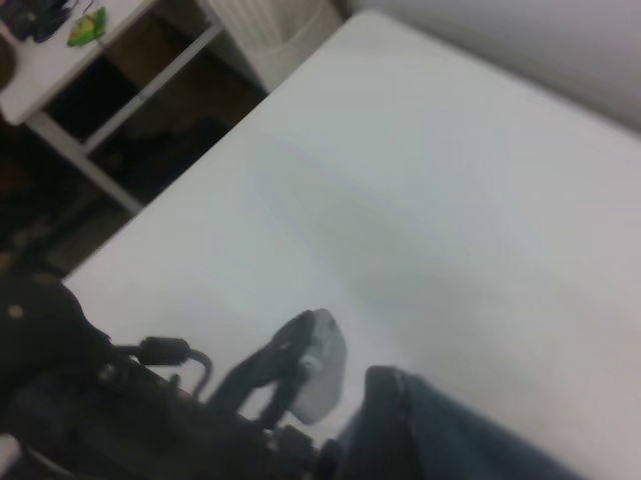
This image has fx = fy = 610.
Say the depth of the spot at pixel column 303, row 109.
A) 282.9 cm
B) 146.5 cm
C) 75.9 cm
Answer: C
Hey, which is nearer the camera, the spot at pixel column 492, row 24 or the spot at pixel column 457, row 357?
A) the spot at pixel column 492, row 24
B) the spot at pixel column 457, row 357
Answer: B
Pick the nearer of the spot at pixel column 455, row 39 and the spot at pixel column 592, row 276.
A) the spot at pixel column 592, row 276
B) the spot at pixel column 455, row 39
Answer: A
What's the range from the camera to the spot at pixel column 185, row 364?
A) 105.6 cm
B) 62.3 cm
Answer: B
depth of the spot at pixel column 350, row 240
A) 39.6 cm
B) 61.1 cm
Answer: B
